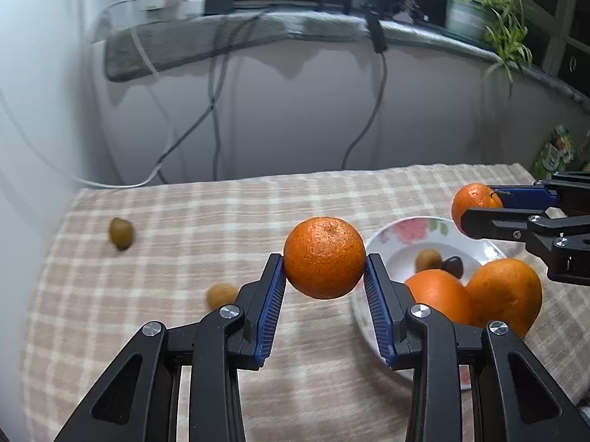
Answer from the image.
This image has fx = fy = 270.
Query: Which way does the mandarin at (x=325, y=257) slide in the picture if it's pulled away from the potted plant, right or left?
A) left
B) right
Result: A) left
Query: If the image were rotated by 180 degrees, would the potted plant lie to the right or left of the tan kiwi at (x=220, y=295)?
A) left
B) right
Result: A) left
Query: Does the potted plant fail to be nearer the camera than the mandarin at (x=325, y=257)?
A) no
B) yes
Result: B) yes
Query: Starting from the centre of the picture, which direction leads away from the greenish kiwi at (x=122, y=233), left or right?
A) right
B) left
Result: A) right
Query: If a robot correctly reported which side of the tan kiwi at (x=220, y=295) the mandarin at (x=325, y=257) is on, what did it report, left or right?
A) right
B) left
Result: A) right
